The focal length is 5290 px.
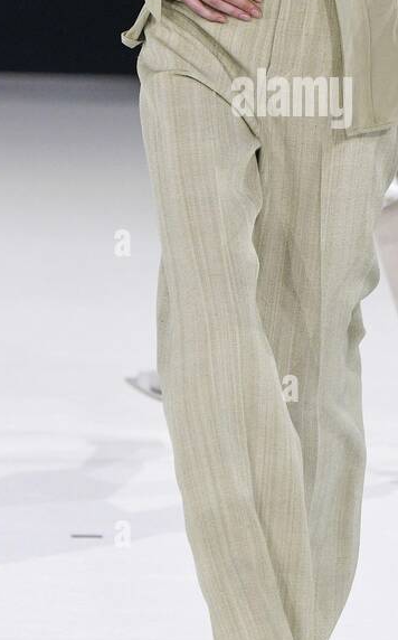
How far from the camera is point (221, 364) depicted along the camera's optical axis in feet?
14.6

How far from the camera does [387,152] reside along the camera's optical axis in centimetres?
480

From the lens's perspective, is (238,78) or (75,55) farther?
(75,55)

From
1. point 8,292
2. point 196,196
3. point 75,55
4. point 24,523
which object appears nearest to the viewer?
point 196,196

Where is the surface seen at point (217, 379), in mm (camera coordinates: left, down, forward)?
(-16, 50, 4461)

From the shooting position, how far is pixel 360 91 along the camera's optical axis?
4.64 metres

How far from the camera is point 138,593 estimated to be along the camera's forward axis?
5933mm

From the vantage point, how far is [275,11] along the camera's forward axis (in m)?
4.61

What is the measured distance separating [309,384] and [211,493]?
0.37 m

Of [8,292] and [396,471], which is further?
[8,292]

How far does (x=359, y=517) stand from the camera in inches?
192

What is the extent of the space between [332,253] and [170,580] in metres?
1.44

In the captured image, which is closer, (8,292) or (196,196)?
(196,196)

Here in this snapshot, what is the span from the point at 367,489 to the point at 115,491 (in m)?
0.34

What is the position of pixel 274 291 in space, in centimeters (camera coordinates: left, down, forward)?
(-7, -3, 475)

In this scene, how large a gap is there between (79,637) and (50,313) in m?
4.16

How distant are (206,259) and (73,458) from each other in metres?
2.95

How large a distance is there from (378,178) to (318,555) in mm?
359

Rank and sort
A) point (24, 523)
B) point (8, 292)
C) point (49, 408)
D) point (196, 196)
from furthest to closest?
point (8, 292)
point (49, 408)
point (24, 523)
point (196, 196)

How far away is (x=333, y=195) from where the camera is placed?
184 inches

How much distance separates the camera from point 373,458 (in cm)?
750

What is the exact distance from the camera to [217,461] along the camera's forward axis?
4456mm

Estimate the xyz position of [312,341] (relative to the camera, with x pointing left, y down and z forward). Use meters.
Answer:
(-0.10, 0.02, 4.76)
